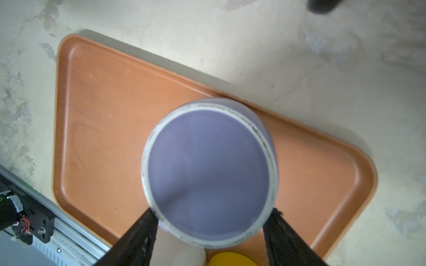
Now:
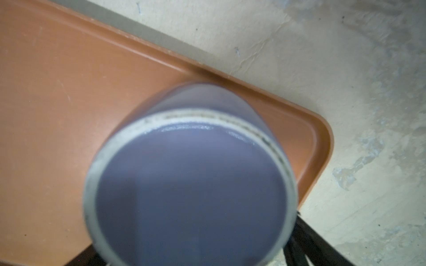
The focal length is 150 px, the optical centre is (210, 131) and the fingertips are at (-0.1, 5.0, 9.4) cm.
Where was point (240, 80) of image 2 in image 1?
[273, 111]
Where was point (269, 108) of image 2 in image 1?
[304, 137]
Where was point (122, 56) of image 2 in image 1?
[188, 94]
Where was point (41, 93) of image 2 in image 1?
[140, 116]
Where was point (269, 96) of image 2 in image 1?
[300, 125]
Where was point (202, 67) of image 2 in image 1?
[242, 101]
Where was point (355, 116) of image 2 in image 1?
[411, 153]
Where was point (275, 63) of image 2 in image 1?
[309, 97]
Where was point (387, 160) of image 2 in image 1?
out of view
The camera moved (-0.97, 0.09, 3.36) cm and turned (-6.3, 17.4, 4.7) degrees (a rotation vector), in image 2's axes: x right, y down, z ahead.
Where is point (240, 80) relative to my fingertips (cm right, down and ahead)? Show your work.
Same point in image 1: (273, 111)
Lens distortion: small
Corrected for the turn = (273, 111) rotated by (6.3, -17.4, -4.7) degrees = (223, 93)
Parallax in x = 223 - 240 = -17 px
Pixels from centre = 223 - 210 = 13 px
Depth = (focal length × move right - pixels from centre × move ahead) / parallax = (150 × (-0.97) - 13 × 3.36) / (-17) = (-145.5 - 43.68) / (-17) = -189.18 / (-17) = 11.1 cm
Right of the camera ≈ 2.2 cm
Down from the camera ≈ -3.6 cm
From the fingertips = (right, down, depth) - fingertips = (2.2, -3.6, 11.1) - (-0.1, 5.0, 9.4) = (2.3, -8.6, 1.7) cm
Is that point where the fingertips would close? no
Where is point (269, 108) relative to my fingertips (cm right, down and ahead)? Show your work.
Same point in image 1: (304, 137)
Lens distortion: small
Corrected for the turn = (304, 137) rotated by (6.3, -17.4, -4.7) degrees = (249, 116)
Parallax in x = 249 - 269 = -20 px
Pixels from centre = 249 - 210 = 39 px
Depth = (focal length × move right - pixels from centre × move ahead) / parallax = (150 × (-0.97) - 39 × 3.36) / (-20) = (-145.5 - 131.04) / (-20) = -276.54 / (-20) = 13.8 cm
Right of the camera = (x - centre x) × depth / focal length = (269 - 210) × 13.8 / 150 = 5.4 cm
Down from the camera = (y - centre y) × depth / focal length = (108 - 131) × 13.8 / 150 = -2.1 cm
From the fingertips = (right, down, depth) - fingertips = (5.4, -2.1, 13.8) - (-0.1, 5.0, 9.4) = (5.5, -7.1, 4.4) cm
Is that point where the fingertips would close? no
